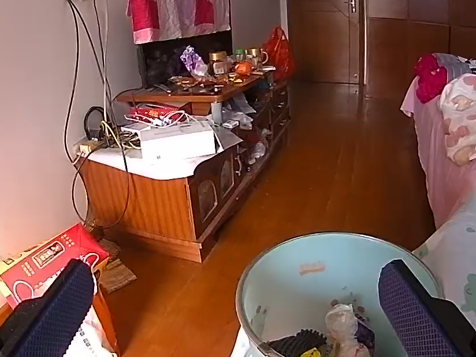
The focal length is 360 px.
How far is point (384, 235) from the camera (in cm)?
138.5
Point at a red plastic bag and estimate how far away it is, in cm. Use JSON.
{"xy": [278, 44], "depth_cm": 209.6}
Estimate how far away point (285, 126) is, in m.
2.388
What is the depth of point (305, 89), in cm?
374.4
